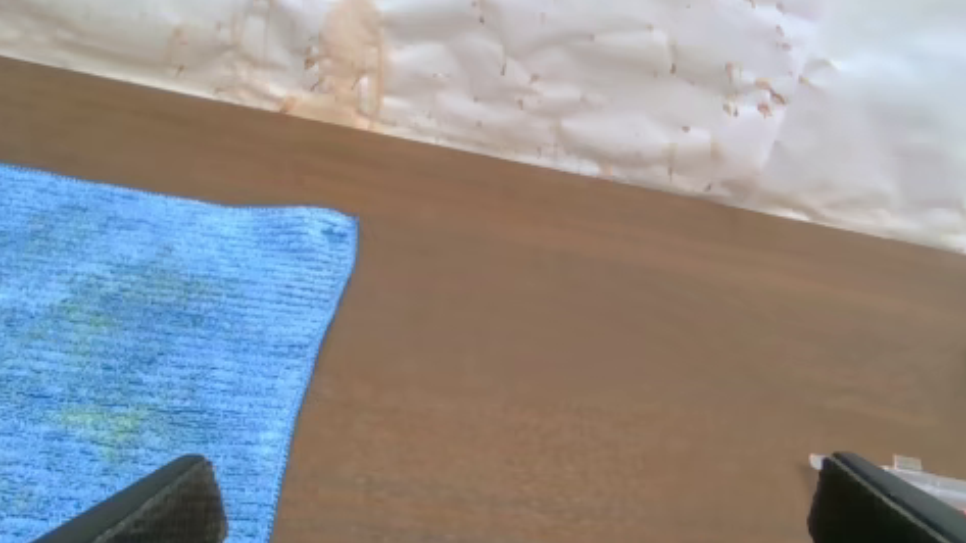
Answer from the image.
Quick one: lateral offset from the jaws to the cloth @ <94, 317>?
Left 8.7 in
How much more forward travel do the fingers need to be level with the cloth @ <94, 317>?
About 7.9 in
